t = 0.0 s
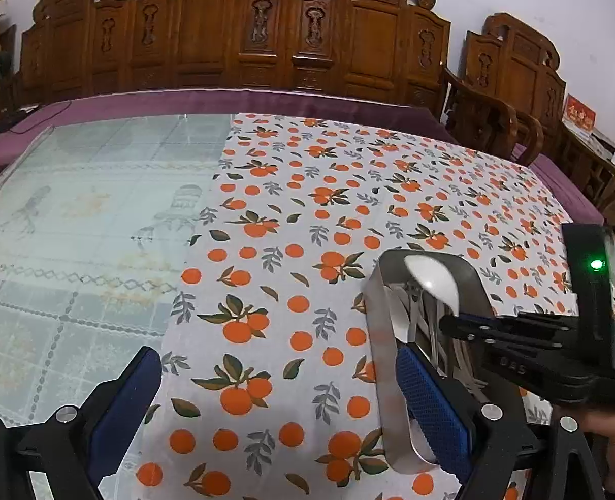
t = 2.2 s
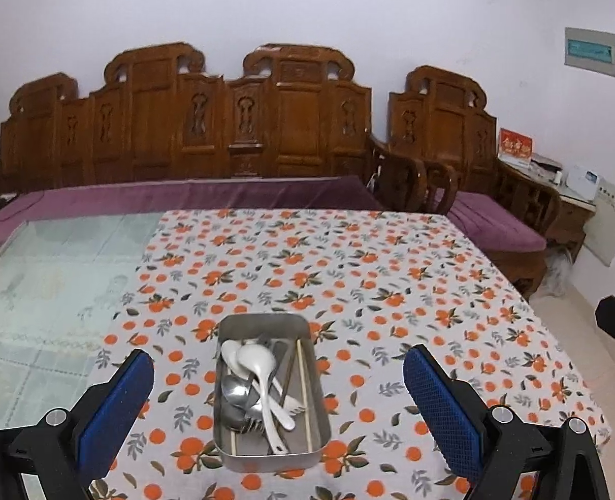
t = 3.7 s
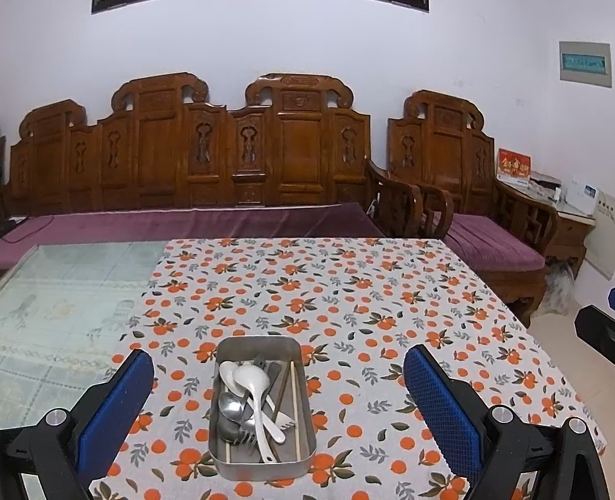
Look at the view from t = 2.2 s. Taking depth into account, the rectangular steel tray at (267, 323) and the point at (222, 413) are 0.144 m apart.
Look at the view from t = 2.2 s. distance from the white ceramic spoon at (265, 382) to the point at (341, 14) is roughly 1.561 m
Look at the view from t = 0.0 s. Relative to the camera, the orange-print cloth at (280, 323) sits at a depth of 0.292 m.
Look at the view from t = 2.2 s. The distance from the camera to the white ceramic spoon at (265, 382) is 0.356 m.
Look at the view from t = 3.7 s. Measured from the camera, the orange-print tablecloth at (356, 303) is 0.633 m away.
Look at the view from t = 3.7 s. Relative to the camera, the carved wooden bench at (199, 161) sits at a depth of 1.389 m.
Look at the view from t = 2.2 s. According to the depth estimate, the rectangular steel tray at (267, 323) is 0.432 m from the camera.
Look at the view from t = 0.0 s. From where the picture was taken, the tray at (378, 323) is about 0.275 m away.
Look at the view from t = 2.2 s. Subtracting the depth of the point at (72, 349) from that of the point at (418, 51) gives 0.940 m.
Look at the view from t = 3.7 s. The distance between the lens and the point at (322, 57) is 1.333 m.
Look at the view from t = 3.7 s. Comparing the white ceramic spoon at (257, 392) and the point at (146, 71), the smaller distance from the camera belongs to the white ceramic spoon at (257, 392).
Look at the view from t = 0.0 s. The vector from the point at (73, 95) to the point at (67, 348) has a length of 1.458 m.
